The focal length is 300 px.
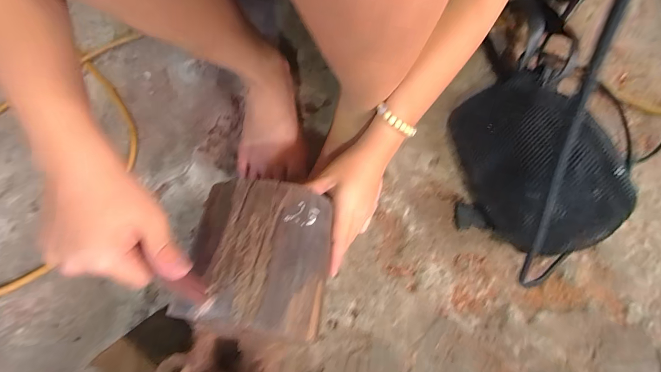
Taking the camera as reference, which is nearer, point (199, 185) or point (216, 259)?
point (216, 259)

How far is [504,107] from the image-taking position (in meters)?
0.338

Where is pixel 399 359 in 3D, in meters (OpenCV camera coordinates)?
(0.070, 0.176, 0.304)

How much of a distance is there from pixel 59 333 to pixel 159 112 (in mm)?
277

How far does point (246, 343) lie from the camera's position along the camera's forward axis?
218 mm

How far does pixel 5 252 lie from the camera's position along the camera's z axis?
0.352 metres

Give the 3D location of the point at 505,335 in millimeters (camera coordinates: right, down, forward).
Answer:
(180, 154, 308)

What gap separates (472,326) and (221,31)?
371 mm

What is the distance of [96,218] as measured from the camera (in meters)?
0.189

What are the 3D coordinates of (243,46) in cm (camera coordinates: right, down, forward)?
(-8.2, -13.2, 28.6)

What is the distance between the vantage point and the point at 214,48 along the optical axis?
26.1 cm

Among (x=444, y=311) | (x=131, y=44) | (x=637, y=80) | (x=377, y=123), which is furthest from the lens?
(x=131, y=44)

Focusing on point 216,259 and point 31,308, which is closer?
point 216,259

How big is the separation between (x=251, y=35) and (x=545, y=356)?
0.430 m

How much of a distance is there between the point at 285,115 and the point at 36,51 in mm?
213

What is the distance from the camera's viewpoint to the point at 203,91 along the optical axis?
413mm

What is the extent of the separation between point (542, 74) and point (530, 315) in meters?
0.257

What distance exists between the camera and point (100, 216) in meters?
0.190

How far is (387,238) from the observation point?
35.1 cm

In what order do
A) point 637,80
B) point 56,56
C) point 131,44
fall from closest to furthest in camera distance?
point 56,56 < point 637,80 < point 131,44

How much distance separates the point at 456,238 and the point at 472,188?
6.2cm

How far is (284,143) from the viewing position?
0.355 metres
